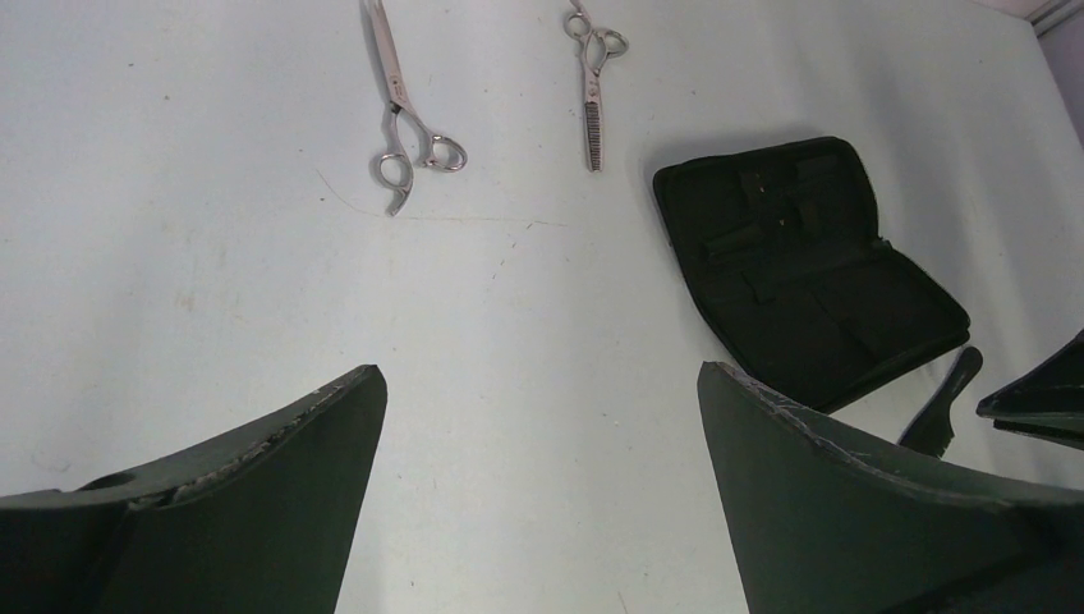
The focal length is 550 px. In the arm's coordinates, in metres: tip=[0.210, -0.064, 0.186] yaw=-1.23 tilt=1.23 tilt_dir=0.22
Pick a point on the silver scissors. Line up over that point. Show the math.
Silver scissors: pixel (453, 163)
Going straight down, the gripper lands at: (440, 443)
Gap right in the picture ≈ -0.002 m
Gap up in the picture ≈ 0.185 m
Picture right, in the arm's axes = (cos(yaw), sin(yaw)) = (cos(-1.23), sin(-1.23)) = (0.334, -0.942)
Picture up, in the arm's axes = (-sin(yaw), cos(yaw)) = (0.942, 0.334)
Move = gap right * picture right + gap up * picture up = -0.002 * (0.334, -0.942) + 0.185 * (0.942, 0.334) = (0.174, 0.064) m
Goal = tip + move = (0.210, -0.064) + (0.174, 0.064) = (0.384, 0.000) m
Length of the move = sqrt(0.174^2 + 0.064^2) = 0.185 m
Lined up to begin with (within 0.02 m)? 0.185 >= 0.02, so no
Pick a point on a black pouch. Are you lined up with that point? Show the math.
Black pouch: pixel (830, 316)
Going straight down, the gripper lands at: (440, 443)
Gap right in the picture ≈ 0.287 m
Gap up in the picture ≈ 0.099 m
Picture right, in the arm's axes = (cos(yaw), sin(yaw)) = (cos(-1.23), sin(-1.23)) = (0.334, -0.942)
Picture up, in the arm's axes = (-sin(yaw), cos(yaw)) = (0.942, 0.334)
Move = gap right * picture right + gap up * picture up = 0.287 * (0.334, -0.942) + 0.099 * (0.942, 0.334) = (0.189, -0.237) m
Goal = tip + move = (0.210, -0.064) + (0.189, -0.237) = (0.399, -0.301) m
Length of the move = sqrt(0.189^2 + (-0.237)^2) = 0.303 m
Lined up (within 0.02 m)? 0.303 >= 0.02, so no
